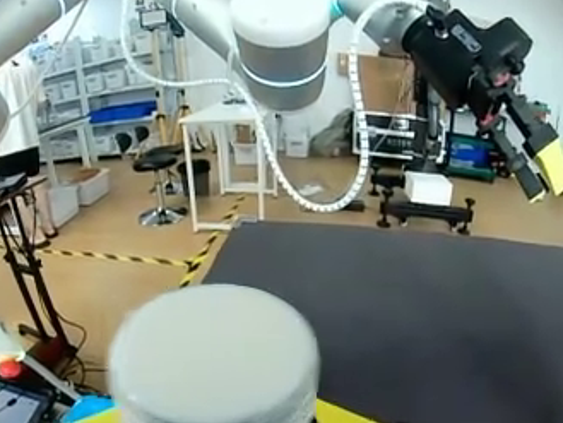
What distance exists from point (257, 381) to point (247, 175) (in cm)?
312.5

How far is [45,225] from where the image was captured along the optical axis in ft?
7.291

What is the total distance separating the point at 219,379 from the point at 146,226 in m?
2.408

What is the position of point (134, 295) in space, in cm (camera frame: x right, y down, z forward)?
(-70.1, 38.8, 159.4)

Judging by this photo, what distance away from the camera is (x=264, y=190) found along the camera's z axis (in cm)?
288.7

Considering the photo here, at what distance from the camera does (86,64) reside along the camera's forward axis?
3704mm

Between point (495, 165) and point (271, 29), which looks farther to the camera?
point (495, 165)

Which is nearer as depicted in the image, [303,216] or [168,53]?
[303,216]

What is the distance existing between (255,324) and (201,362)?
15 millimetres

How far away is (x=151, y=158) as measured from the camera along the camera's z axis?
244.3cm

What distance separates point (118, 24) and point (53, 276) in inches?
127.84

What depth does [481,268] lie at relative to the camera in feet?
1.541

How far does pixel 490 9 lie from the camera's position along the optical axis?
10.852 ft

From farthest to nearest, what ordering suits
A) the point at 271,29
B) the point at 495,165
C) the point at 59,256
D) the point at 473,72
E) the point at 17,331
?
1. the point at 495,165
2. the point at 59,256
3. the point at 17,331
4. the point at 271,29
5. the point at 473,72

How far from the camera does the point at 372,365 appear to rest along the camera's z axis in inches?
12.19

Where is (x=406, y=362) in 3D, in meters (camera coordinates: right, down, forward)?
(0.124, 0.140, 0.313)

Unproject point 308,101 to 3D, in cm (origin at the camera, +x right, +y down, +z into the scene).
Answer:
(3.5, -13.5, 43.0)

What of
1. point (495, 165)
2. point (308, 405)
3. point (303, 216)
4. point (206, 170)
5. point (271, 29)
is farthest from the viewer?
point (495, 165)

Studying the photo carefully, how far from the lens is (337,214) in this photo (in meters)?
2.560

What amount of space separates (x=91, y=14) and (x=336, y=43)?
9.476ft

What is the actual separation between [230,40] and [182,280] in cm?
149.3

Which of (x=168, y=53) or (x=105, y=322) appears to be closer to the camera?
(x=105, y=322)

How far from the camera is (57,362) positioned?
3.607 ft
